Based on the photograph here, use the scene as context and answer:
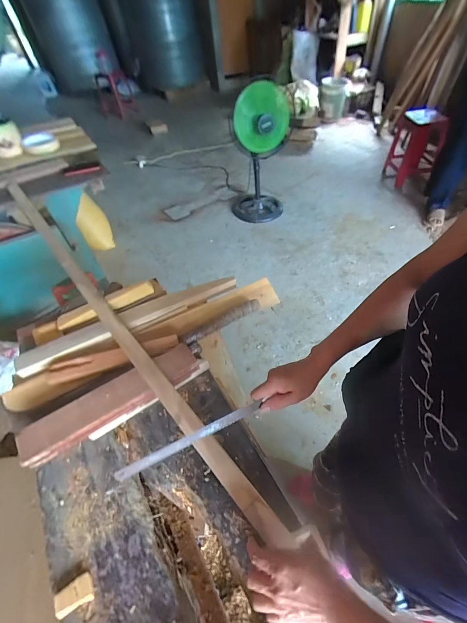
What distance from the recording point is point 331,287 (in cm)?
184.4

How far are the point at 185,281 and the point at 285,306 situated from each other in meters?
0.74

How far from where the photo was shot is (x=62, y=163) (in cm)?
150.5

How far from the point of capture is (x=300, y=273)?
1995 millimetres

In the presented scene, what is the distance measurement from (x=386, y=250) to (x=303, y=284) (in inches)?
25.63

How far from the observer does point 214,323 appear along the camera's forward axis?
2.555 ft

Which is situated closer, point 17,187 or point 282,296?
point 17,187

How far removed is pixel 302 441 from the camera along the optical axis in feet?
4.02

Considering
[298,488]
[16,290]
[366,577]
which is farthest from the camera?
[16,290]

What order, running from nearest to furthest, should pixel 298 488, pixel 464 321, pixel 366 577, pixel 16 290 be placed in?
1. pixel 464 321
2. pixel 366 577
3. pixel 298 488
4. pixel 16 290

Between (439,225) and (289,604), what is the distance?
8.363 ft

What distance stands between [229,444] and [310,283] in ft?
4.84

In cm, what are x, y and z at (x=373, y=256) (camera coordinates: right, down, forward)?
(97.0, -36.2, 197.3)

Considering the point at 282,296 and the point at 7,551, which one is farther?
the point at 282,296

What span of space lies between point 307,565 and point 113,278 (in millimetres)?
2081

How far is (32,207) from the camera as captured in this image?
4.164 feet

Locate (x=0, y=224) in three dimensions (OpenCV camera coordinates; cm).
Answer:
(-117.6, -42.6, 174.6)

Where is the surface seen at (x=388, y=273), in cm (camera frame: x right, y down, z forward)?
(101.7, -23.3, 184.9)

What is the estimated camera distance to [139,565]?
48.0cm

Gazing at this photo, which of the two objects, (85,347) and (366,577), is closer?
(366,577)

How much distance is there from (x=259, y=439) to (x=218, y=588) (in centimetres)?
52.0

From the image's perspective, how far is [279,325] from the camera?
1.68 metres

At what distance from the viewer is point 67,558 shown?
0.50 metres
